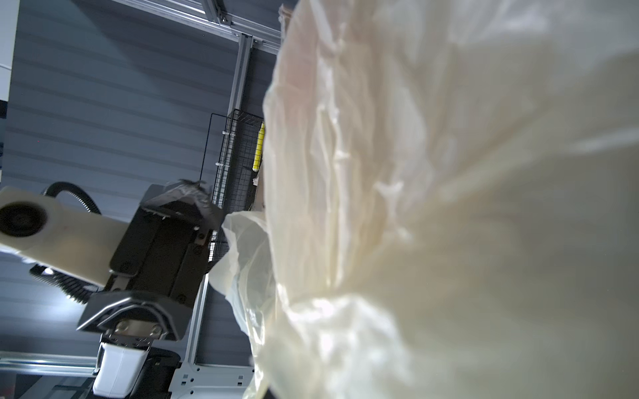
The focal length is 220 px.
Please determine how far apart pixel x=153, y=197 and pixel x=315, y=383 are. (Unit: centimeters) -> 16.7 cm
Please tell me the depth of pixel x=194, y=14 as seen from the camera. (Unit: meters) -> 0.617 m
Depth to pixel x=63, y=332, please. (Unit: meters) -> 0.681 m
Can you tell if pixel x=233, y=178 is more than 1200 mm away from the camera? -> no
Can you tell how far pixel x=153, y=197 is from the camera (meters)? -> 0.175 m
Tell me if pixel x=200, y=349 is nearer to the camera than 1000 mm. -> yes
